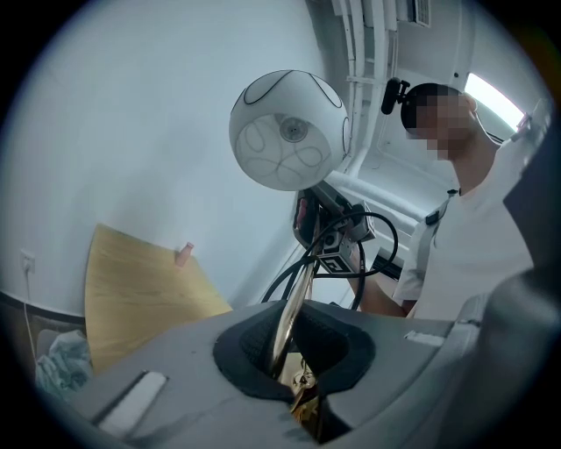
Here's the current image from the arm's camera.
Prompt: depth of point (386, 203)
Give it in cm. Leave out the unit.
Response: 109.0

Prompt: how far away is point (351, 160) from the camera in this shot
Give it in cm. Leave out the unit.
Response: 162.8

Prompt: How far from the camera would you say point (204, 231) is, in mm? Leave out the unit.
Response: 817

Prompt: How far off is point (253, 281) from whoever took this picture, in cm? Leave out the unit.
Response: 159.2

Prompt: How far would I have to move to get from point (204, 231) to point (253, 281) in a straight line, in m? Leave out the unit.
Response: 1.039

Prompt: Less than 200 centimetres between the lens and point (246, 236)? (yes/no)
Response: yes

